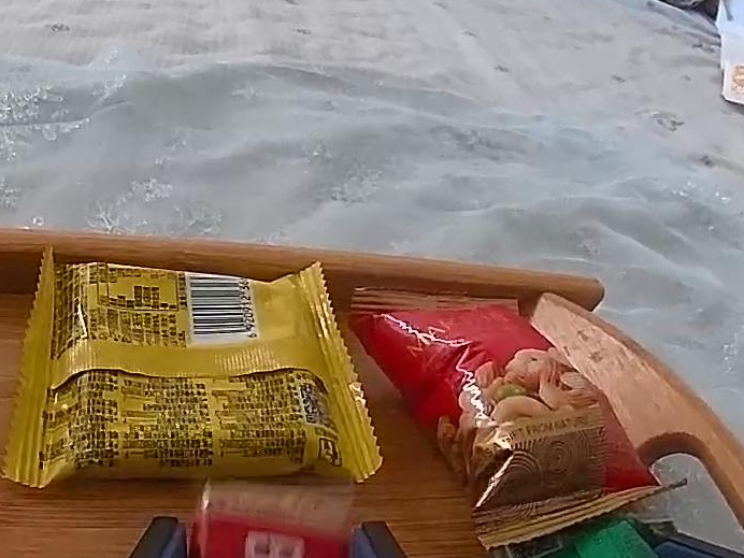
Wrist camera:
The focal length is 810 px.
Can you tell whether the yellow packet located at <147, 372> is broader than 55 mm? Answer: yes
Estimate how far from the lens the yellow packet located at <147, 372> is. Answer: ~19.5 cm
